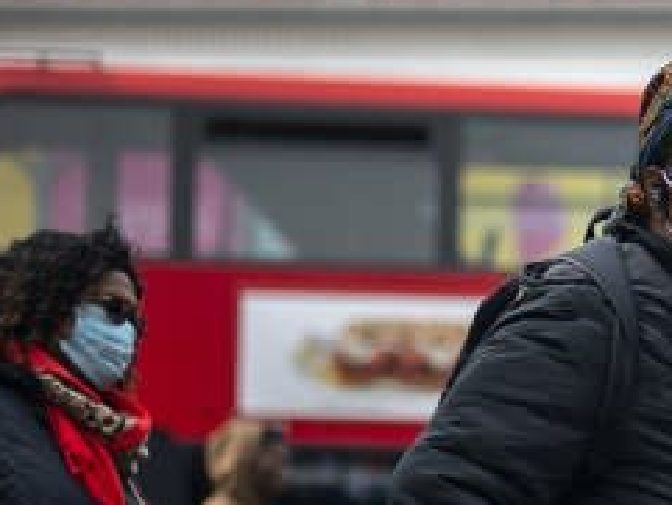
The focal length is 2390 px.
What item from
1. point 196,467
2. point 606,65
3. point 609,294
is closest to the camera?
point 609,294

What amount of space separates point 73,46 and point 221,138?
470 inches

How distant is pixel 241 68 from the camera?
77.3 feet

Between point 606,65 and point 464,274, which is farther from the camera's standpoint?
point 606,65

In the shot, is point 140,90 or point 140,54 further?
point 140,54

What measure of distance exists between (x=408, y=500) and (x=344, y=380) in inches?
347

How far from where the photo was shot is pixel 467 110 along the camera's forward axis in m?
12.6

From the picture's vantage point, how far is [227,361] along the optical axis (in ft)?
39.4

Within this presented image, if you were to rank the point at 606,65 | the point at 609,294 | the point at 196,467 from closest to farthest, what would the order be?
the point at 609,294 → the point at 196,467 → the point at 606,65

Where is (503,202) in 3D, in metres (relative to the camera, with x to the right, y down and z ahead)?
(0.87, -0.26, 12.45)

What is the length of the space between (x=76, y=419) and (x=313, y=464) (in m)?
7.68

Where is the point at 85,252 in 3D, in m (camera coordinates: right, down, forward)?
(-0.50, 0.00, 4.74)

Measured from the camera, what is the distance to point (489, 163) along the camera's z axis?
12.5m

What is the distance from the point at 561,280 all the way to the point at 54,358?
4.98 feet

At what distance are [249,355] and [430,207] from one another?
4.07 feet

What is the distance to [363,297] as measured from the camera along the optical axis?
39.9ft

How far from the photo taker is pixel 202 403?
12.0m

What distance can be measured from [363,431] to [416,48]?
40.0 feet

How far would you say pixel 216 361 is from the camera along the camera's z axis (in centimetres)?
1202

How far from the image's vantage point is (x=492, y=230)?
12.4 metres

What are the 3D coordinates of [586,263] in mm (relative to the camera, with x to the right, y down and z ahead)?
(364, 16, 3456)

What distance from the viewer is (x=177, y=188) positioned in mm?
12333

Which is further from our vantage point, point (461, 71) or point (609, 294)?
point (461, 71)
